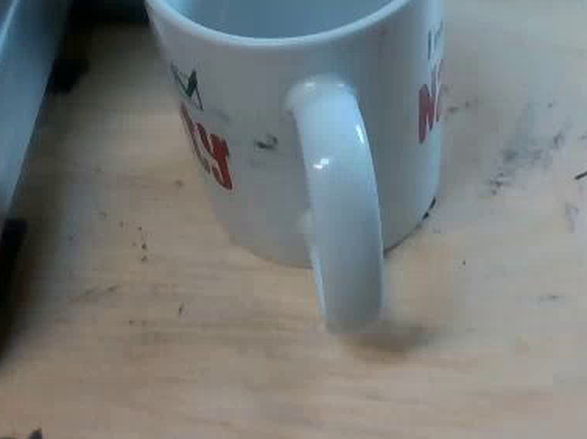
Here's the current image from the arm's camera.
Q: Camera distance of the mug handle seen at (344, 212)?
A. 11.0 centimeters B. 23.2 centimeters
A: B
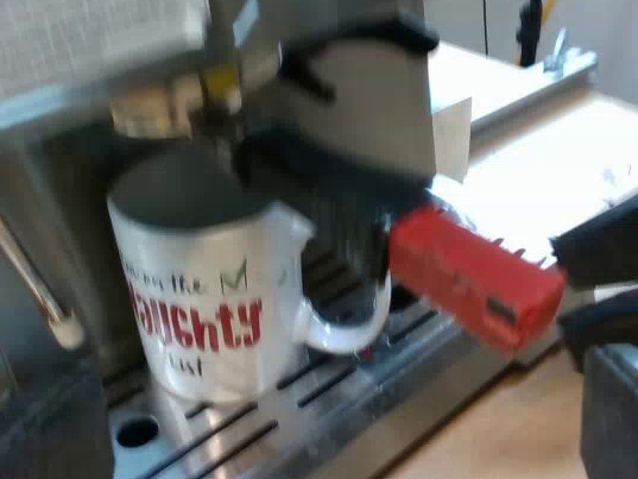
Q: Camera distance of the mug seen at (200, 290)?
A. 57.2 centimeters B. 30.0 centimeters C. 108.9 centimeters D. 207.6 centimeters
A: B
